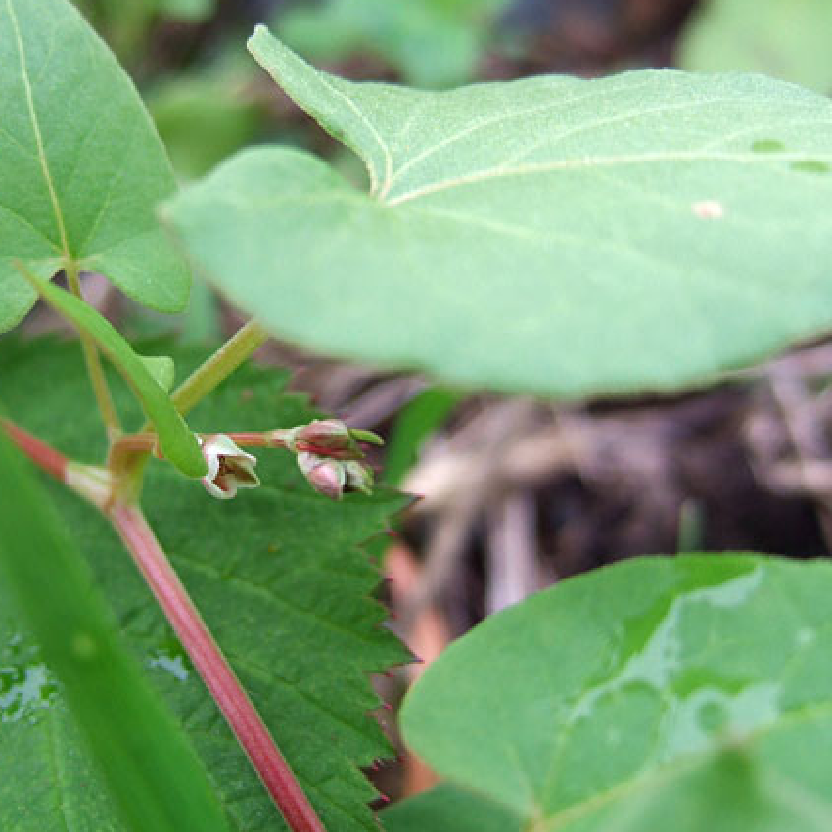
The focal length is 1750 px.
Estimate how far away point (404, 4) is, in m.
0.221
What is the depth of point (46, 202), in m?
0.119
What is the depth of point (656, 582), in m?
0.105
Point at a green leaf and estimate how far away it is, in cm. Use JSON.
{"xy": [38, 155], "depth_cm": 11.8}
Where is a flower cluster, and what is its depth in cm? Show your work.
Pixel: (308, 451)
Endpoints: (206, 461), (380, 443)
Size in the image = sqrt((380 - 206)^2 + (461 - 443)^2) = 175 px
Actual size: about 1.1 cm
Depth = focal length * actual size / size in the image = 1750 * 1.1 / 175 = 11.0 cm
